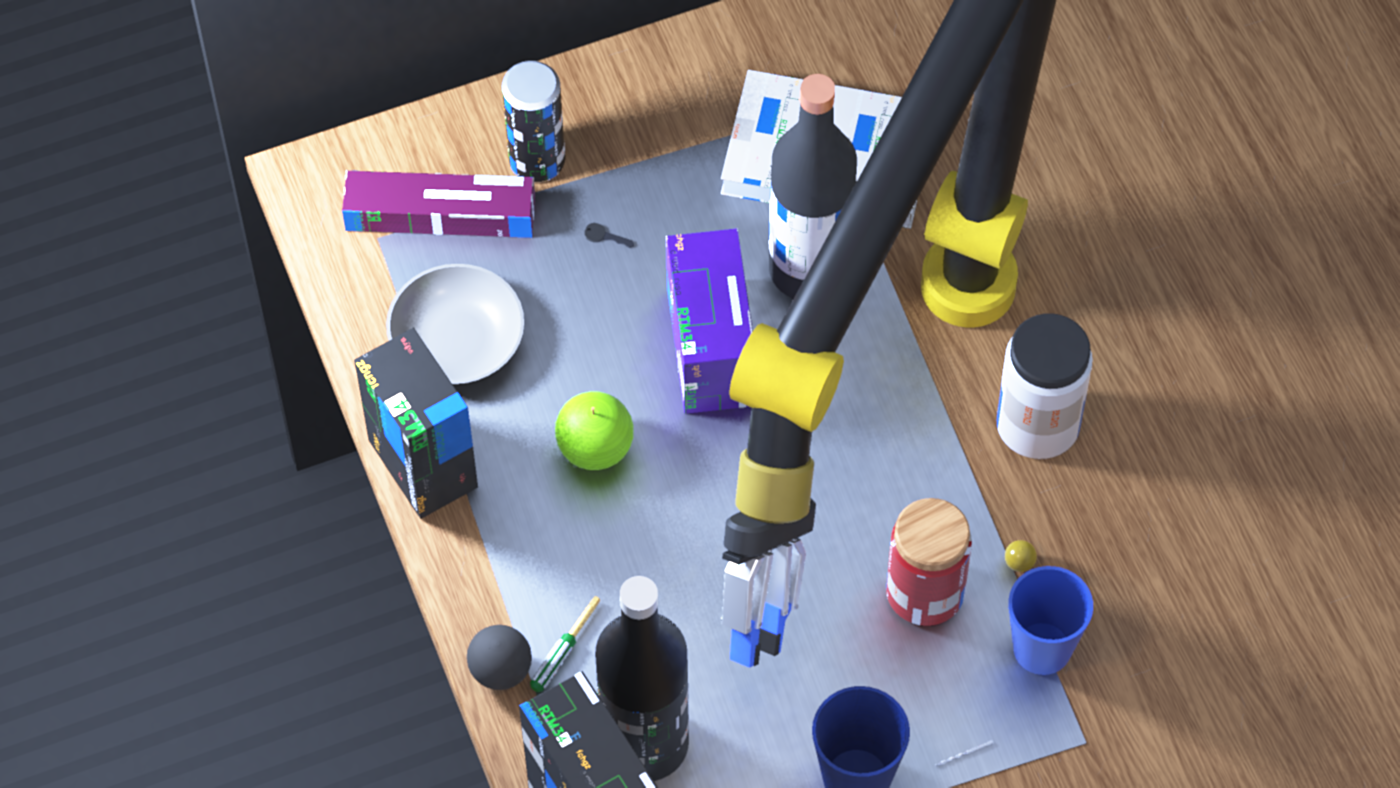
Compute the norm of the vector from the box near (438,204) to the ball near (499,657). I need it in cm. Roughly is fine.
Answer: 47
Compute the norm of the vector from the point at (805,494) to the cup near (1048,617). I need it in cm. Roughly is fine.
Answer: 33
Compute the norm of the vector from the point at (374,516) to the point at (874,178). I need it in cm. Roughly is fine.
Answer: 127
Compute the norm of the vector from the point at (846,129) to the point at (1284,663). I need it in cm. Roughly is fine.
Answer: 65
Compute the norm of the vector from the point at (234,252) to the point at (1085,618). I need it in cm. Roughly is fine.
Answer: 144
